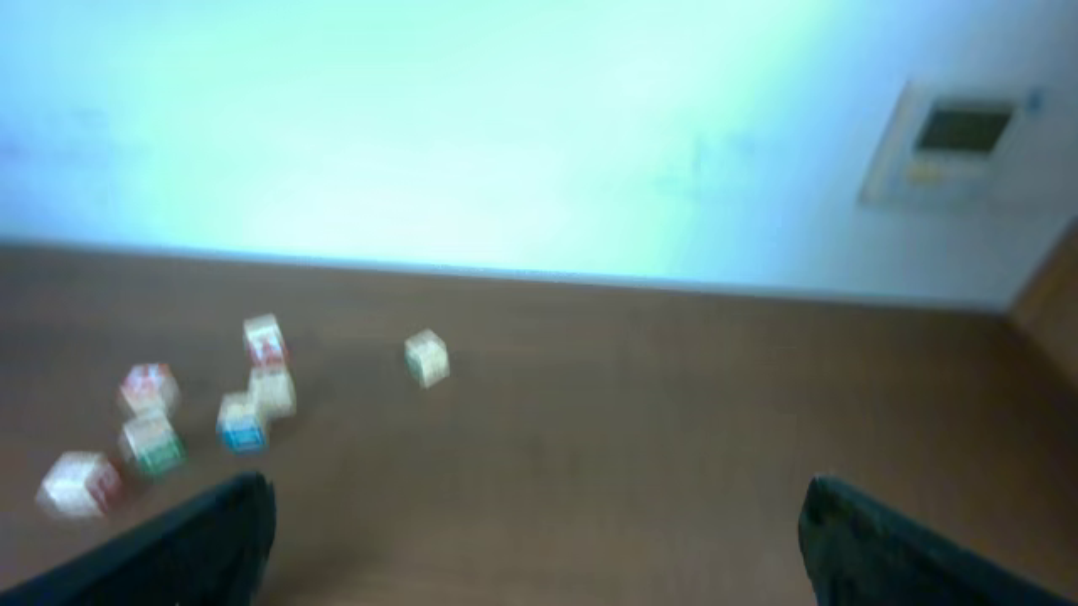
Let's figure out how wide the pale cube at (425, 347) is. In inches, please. 1.6 in
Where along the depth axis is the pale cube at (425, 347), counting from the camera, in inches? 21.4 in
